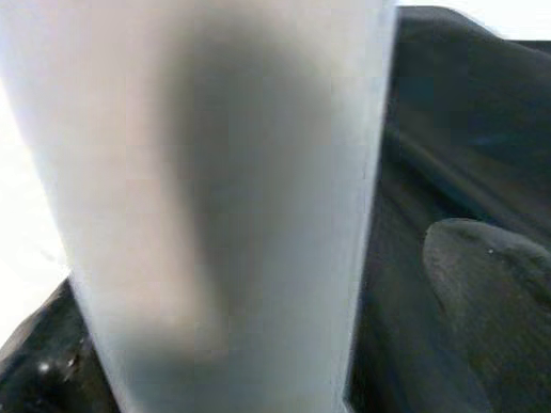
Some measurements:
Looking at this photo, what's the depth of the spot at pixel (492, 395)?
8.2 cm
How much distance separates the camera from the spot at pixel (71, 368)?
6.2 cm
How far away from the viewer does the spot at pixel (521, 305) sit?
7.0 cm
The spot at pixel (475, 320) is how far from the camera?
7.9 cm
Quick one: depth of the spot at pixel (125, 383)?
6.8 cm
